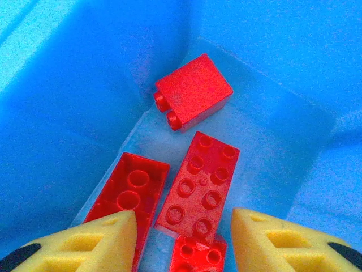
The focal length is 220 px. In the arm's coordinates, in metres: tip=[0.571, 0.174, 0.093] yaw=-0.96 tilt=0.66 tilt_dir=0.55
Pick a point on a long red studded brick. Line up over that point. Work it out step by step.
Long red studded brick: at (198, 187)
Spot straight below the gripper: (181, 211)
Error right in the picture ≈ 0.010 m
Error up in the picture ≈ 0.013 m
Picture right, in the arm's axes = (cos(yaw), sin(yaw)) = (cos(-0.96), sin(-0.96)) = (0.574, -0.819)
Picture up, in the arm's axes = (-sin(yaw), cos(yaw)) = (0.819, 0.574)
Move = error right × picture right + error up × picture up = 0.010 × (0.574, -0.819) + 0.013 × (0.819, 0.574) = (0.016, -0.001) m
Goal = tip + move = (0.571, 0.174) + (0.016, -0.001) = (0.587, 0.173) m
Length of the move = √(0.016² + (-0.001)²) = 0.016 m
Lined up to begin with (within 0.02 m)? 0.016 < 0.02, so yes
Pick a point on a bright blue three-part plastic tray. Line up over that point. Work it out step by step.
Bright blue three-part plastic tray: at (68, 85)
Spot straight below the gripper: (181, 211)
Error right in the picture ≈ -0.041 m
Error up in the picture ≈ 0.049 m
Picture right, in the arm's axes = (cos(yaw), sin(yaw)) = (cos(-0.96), sin(-0.96)) = (0.574, -0.819)
Picture up, in the arm's axes = (-sin(yaw), cos(yaw)) = (0.819, 0.574)
Move = error right × picture right + error up × picture up = -0.041 × (0.574, -0.819) + 0.049 × (0.819, 0.574) = (0.017, 0.062) m
Goal = tip + move = (0.571, 0.174) + (0.017, 0.062) = (0.588, 0.236) m
Length of the move = √(0.017² + 0.062²) = 0.064 m
Lined up to begin with (within 0.02 m)? 0.064 ≥ 0.02, so no
